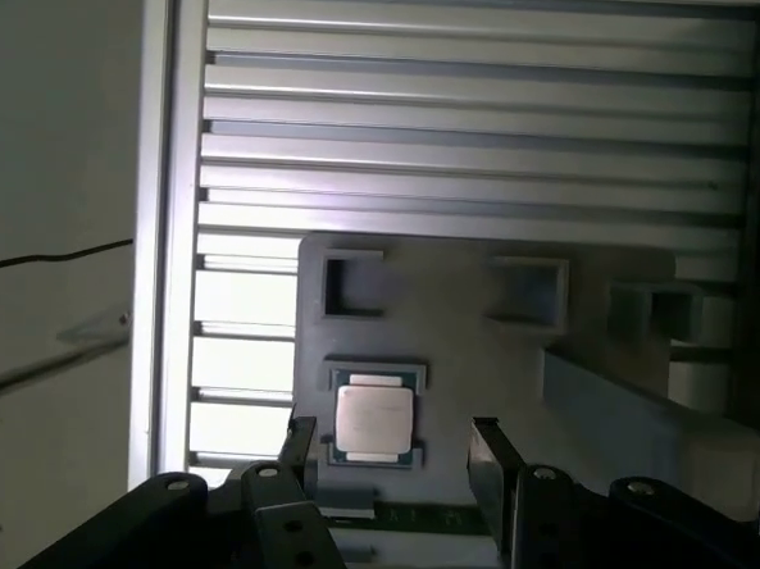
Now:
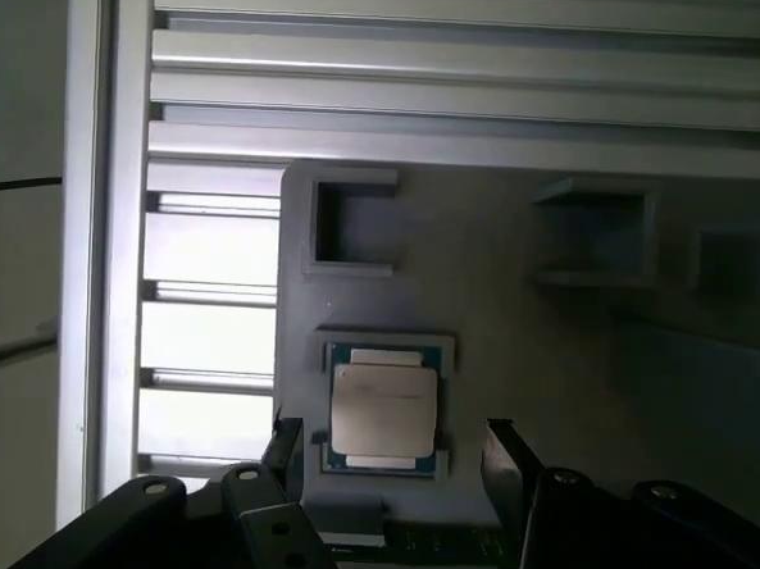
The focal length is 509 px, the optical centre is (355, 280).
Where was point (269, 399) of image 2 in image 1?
[289, 410]
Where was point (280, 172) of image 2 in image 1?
[297, 240]
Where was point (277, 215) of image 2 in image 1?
[295, 272]
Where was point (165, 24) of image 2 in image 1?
[212, 129]
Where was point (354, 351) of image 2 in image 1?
[352, 376]
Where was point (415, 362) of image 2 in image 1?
[397, 383]
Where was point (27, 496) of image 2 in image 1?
[43, 490]
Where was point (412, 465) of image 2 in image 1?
[395, 459]
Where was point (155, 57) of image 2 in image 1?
[203, 153]
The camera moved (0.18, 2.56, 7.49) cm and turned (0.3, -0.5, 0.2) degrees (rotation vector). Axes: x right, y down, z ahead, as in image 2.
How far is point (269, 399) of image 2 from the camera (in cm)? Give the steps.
Match in image 1: (289, 410)
Lens distortion: small
Without the rotation = (289, 410) rotated by (-0.3, 0.5, -0.2) degrees = (294, 413)
Shift in x = 294 − 269 = 25 px
Pixels from centre = 294 − 355 = -61 px
Depth = (focal length × move right − pixels from centre × move ahead) / shift = (509 × 0.18 − (-61) × 7.49) / 25 = (91.62 − (-456.89)) / 25 = 548.51 / 25 = 21.9 cm
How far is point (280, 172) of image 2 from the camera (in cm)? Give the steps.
Match in image 1: (297, 240)
Lens distortion: small
Without the rotation = (297, 240) rotated by (-0.3, 0.5, -0.2) degrees = (301, 243)
Shift in y = 243 − 172 = 71 px
Pixels from centre = 243 − 280 = -37 px
Depth = (focal length × move down − pixels from centre × move ahead) / shift = (509 × 2.56 − (-37) × 7.49) / 71 = (1303.04 − (-277.13)) / 71 = 1580.17 / 71 = 22.3 cm
